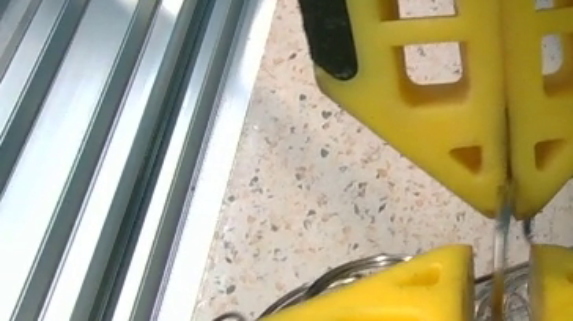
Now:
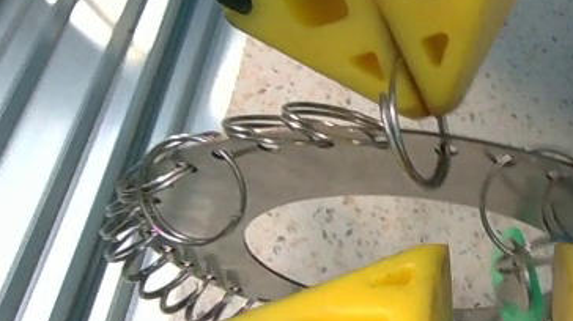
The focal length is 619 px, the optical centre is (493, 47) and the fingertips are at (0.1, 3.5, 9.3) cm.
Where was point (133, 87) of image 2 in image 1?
[163, 49]
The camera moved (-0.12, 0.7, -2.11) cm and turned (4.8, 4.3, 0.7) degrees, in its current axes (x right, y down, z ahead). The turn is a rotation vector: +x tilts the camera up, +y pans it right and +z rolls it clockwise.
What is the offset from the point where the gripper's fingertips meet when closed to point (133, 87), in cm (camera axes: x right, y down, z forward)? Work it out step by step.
Same point in image 1: (163, 49)
Lens distortion: small
Corrected for the turn = (163, 49) rotated by (-4.8, -4.3, -0.7) degrees = (100, 107)
Disparity in x = 100 - 133 = -33 px
Pixels from centre = 100 - 493 = -393 px
Depth = (focal length · move right - pixels from centre · move ahead) / disparity = (619 · (-0.12) - (-393) · (-2.11)) / (-33) = (-74.28 - 829.23) / (-33) = -903.51 / (-33) = 27.4 cm
Right of the camera ≈ -16.1 cm
Down from the camera ≈ 1.8 cm
From the fingertips = (right, down, depth) - fingertips = (-16.1, 1.8, 27.4) - (0.1, 3.5, 9.3) = (-16.2, -1.7, 18.1) cm
If I closed now, would that point be between the fingertips? no
